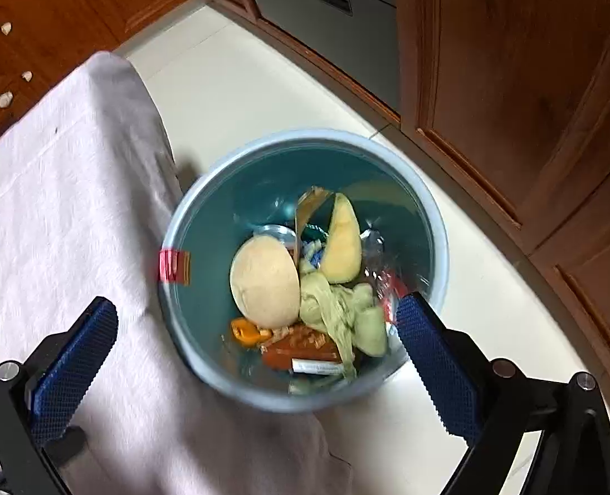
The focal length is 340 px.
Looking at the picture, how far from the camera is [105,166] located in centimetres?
27.3

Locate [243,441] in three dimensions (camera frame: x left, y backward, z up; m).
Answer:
(0.041, -0.227, -0.149)

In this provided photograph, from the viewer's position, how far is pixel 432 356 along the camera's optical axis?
3.54 inches

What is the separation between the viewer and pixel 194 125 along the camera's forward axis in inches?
36.81

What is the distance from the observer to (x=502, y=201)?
1.720 feet

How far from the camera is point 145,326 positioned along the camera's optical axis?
20.8 centimetres

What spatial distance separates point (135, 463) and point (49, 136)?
0.37 m

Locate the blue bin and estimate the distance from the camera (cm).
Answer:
[429, 223], 25.1 cm

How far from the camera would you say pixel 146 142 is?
1.296 feet

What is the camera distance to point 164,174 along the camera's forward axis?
395mm

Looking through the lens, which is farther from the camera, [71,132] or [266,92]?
[266,92]

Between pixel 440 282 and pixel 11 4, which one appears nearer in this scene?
pixel 440 282

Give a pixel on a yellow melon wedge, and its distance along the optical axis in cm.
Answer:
(340, 242), 36.8 cm

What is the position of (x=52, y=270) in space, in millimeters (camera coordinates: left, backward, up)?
(217, -239, -27)

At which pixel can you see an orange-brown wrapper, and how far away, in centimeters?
[298,347], 34.4 centimeters

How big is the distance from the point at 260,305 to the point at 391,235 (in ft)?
0.52

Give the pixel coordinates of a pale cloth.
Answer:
[50,233]

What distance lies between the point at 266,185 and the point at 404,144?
53.5 centimetres

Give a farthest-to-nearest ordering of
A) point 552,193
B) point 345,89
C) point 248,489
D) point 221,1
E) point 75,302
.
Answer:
point 221,1 → point 345,89 → point 552,193 → point 75,302 → point 248,489

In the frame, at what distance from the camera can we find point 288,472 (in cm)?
23.9

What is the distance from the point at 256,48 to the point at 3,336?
1098mm
